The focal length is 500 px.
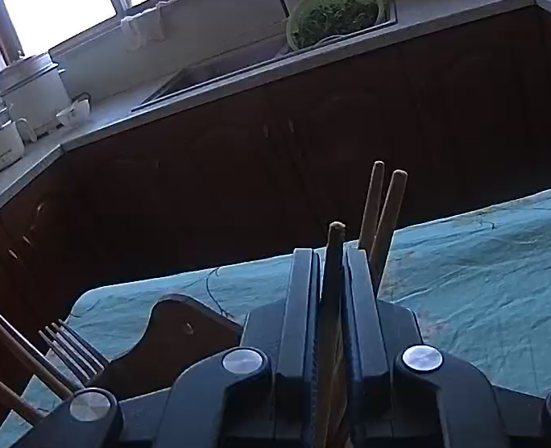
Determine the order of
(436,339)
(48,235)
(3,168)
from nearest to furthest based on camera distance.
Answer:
(436,339) → (48,235) → (3,168)

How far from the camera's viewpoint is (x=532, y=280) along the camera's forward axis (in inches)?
14.56

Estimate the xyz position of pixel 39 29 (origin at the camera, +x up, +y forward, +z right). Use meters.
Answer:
(0.871, 2.050, -1.153)

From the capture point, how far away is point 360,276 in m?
0.11

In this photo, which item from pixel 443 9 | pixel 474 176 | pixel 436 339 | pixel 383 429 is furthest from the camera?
pixel 474 176

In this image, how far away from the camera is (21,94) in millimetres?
1638

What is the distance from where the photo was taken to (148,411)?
78 millimetres

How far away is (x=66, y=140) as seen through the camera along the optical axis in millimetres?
1467

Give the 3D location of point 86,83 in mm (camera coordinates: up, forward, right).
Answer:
(568, 1953, -819)

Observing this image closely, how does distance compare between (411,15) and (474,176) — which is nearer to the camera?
(411,15)

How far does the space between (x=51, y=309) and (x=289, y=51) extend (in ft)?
3.40

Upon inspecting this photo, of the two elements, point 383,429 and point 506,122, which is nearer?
point 383,429

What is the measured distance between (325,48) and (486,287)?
0.92m

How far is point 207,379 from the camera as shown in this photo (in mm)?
81

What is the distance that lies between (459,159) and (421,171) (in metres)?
0.11

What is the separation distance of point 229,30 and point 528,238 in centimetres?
152.5

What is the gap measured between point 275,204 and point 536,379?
114.0cm

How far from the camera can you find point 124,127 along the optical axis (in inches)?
54.12

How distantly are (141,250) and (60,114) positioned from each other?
546 mm

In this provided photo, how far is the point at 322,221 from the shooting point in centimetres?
141.3

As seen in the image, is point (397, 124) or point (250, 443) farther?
point (397, 124)

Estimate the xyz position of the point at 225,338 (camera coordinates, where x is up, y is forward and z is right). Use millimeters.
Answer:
(-50, 211, -22)

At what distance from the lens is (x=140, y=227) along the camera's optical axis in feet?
5.11
